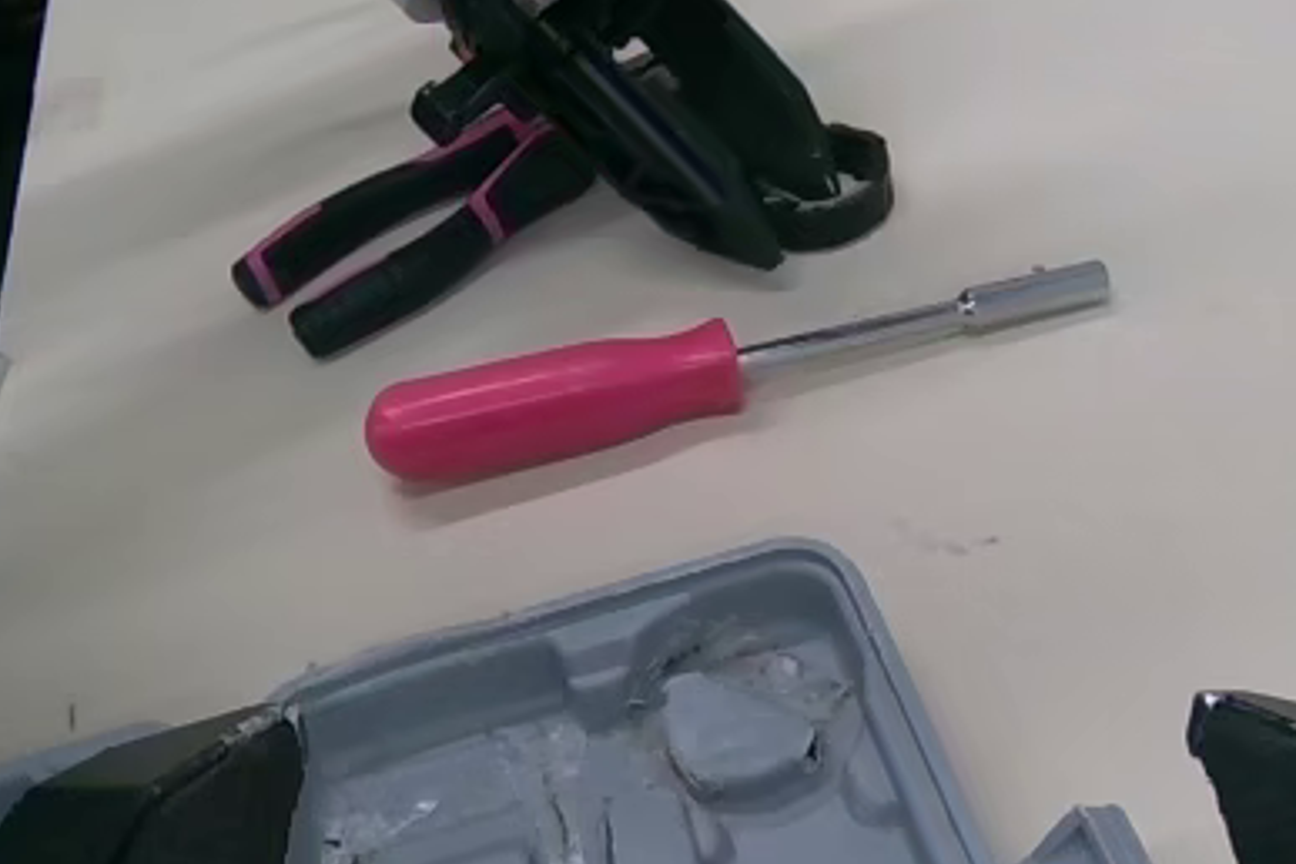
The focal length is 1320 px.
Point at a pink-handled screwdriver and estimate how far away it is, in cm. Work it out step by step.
Pixel: (487, 420)
Edge pixels: (371, 445), (1106, 278)
Apparent size = √((1106 - 371)² + (445 - 278)²) = 754 px
Real size ≈ 17.8 cm
Distance from the camera = focal length × real size / apparent size = 1320 × 17.8 / 754 = 31.2 cm
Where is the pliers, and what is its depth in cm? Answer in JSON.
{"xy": [517, 169], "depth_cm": 36.0}
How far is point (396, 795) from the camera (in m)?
0.252
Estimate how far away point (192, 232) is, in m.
0.420
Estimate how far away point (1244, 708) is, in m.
0.094
